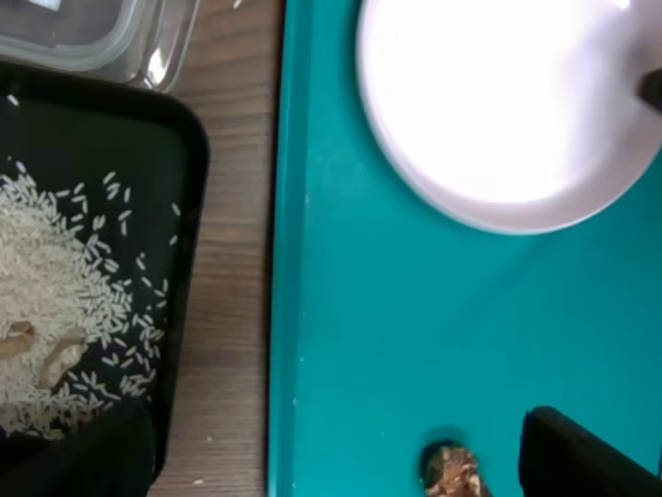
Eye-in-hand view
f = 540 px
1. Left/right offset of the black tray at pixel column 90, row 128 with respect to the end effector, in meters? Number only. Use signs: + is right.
-0.119
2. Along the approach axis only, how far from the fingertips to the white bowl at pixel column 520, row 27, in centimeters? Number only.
25.3
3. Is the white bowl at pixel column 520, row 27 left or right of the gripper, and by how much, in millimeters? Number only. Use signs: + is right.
+103
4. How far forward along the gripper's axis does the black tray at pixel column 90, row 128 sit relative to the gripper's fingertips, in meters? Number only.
0.183
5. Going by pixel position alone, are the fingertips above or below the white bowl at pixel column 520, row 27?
below
